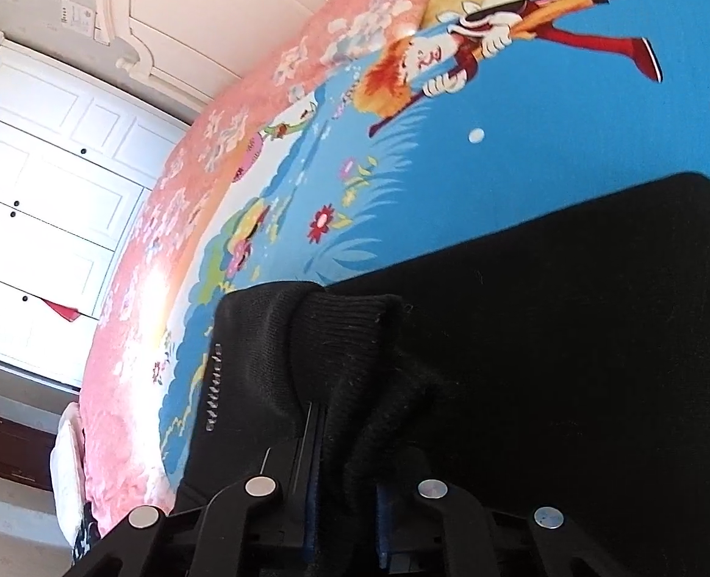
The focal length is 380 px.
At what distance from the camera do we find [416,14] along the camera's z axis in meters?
0.41

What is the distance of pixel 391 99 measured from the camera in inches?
13.13

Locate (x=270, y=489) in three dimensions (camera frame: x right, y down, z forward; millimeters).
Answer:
(-19, 44, 73)

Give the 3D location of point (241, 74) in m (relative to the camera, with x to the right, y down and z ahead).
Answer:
(-0.406, -0.797, 1.176)

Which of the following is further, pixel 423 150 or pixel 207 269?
pixel 207 269

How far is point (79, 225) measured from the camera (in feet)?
5.39

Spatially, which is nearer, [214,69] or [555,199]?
[555,199]

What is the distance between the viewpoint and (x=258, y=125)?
69.6 centimetres

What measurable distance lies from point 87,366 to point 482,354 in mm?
1757

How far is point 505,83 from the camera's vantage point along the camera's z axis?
0.754 feet

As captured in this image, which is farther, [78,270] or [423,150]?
[78,270]

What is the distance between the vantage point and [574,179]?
6.65 inches

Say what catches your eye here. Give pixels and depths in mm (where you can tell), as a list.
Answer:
- bedspread (526,120): 205 mm
- white wardrobe (26,199)
- pants (556,376): 123 mm

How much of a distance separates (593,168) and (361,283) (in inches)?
5.82

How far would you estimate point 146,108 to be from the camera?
1721 millimetres

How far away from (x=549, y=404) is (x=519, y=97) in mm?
202

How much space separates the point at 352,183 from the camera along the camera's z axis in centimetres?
32.2

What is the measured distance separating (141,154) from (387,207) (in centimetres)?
206.7
